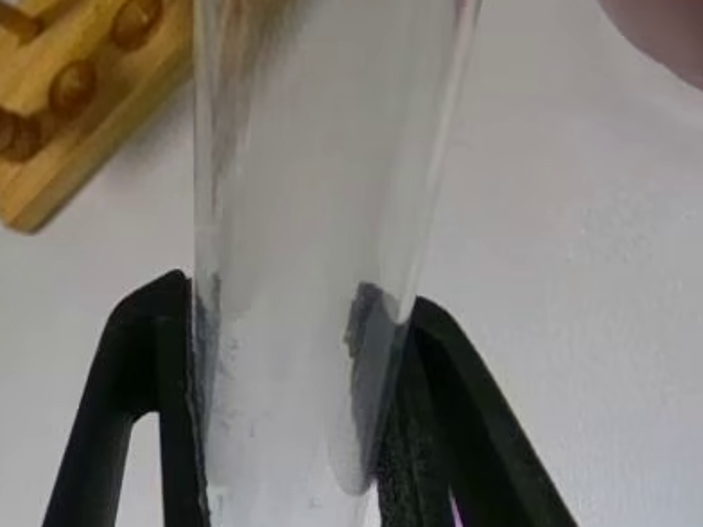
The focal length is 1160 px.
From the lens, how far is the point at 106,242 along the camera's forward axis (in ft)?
1.174

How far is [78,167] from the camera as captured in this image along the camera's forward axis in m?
0.357

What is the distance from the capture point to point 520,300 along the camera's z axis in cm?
29.4

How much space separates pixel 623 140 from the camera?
295 millimetres

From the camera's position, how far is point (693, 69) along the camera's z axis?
0.260 m

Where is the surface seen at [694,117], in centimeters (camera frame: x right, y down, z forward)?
(7.9, -3.4, 28.9)

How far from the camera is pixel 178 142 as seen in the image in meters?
0.353

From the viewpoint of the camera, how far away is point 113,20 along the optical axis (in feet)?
1.176

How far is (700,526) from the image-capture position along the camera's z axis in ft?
0.860

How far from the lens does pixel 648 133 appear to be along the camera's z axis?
293 mm
